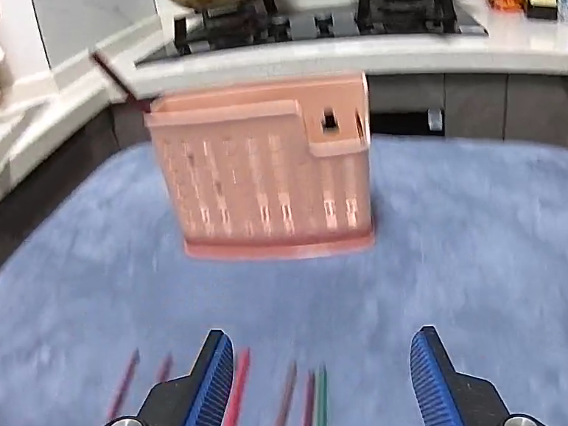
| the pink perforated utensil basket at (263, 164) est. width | 18cm |
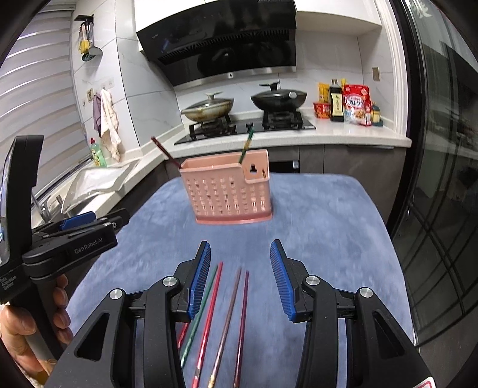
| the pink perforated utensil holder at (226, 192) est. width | 18cm |
